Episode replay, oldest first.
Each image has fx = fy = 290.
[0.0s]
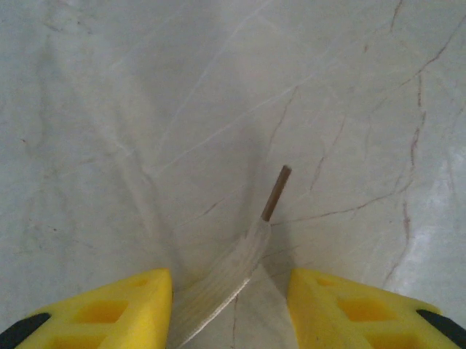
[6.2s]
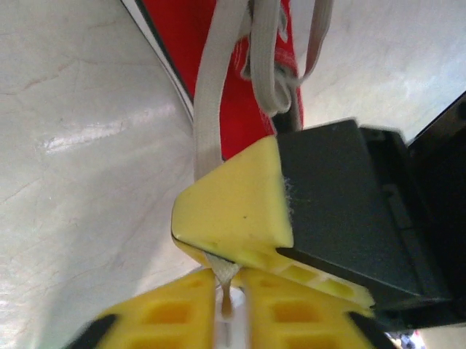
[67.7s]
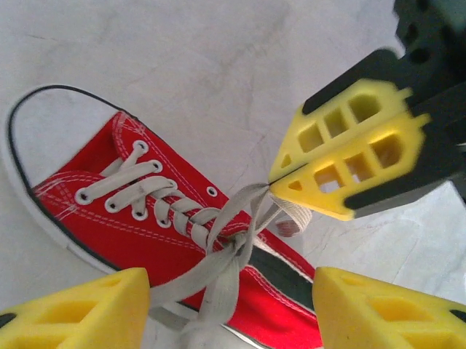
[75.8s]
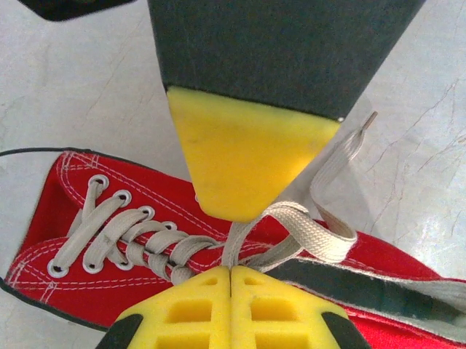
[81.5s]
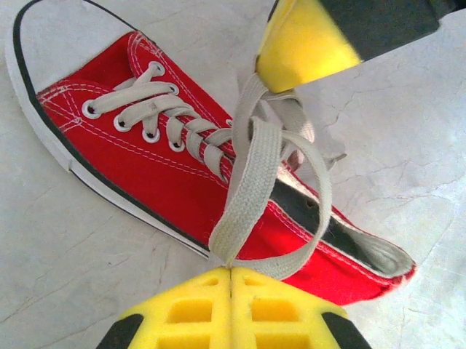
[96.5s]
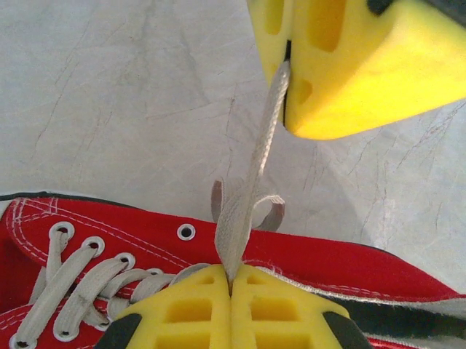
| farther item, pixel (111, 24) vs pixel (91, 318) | Pixel (111, 24) |
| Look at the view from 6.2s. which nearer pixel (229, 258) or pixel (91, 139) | Pixel (229, 258) |
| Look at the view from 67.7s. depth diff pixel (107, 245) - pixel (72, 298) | 9.5 centimetres |
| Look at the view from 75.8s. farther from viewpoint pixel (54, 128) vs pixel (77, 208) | Pixel (54, 128) |
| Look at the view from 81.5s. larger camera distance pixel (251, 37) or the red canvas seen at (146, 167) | Pixel (251, 37) |
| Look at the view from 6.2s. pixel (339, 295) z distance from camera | 8.5 centimetres |
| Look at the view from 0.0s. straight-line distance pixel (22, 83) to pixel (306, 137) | 9.9 centimetres |
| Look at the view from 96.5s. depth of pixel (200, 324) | 6.0 centimetres |
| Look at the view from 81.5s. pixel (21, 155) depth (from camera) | 16.1 centimetres |
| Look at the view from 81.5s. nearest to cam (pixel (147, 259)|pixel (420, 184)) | Pixel (147, 259) |
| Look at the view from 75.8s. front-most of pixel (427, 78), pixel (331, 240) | Pixel (331, 240) |
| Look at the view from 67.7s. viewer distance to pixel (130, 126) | 18.3 centimetres |
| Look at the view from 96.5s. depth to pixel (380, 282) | 10.9 centimetres |
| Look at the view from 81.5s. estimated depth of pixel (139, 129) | 15.4 centimetres |
